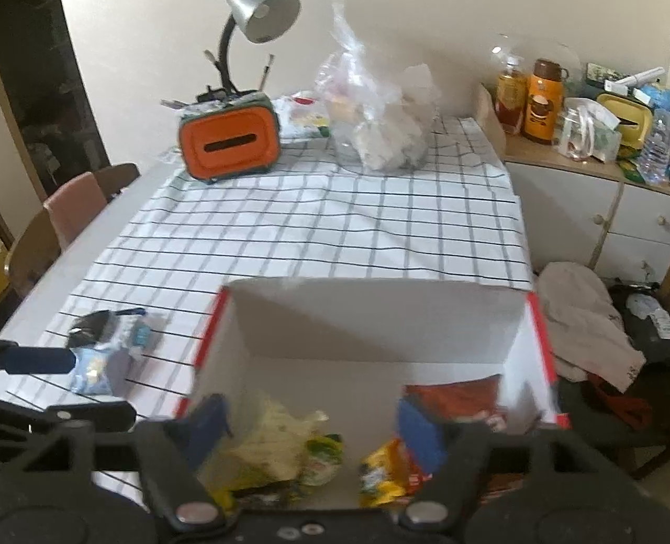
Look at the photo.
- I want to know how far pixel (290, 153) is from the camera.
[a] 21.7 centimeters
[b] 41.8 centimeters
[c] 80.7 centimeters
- c
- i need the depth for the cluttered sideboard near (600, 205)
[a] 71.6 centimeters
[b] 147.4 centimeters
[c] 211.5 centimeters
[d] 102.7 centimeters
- a
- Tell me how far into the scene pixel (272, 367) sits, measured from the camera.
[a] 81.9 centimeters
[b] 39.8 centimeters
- b
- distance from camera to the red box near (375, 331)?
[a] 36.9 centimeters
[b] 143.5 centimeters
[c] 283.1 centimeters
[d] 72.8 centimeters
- a
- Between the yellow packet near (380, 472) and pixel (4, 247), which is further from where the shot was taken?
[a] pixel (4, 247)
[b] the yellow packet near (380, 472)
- a
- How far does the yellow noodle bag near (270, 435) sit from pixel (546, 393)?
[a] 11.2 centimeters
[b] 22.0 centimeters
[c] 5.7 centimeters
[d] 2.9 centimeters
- b
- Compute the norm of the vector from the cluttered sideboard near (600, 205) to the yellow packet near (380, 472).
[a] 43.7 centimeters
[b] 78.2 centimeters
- b
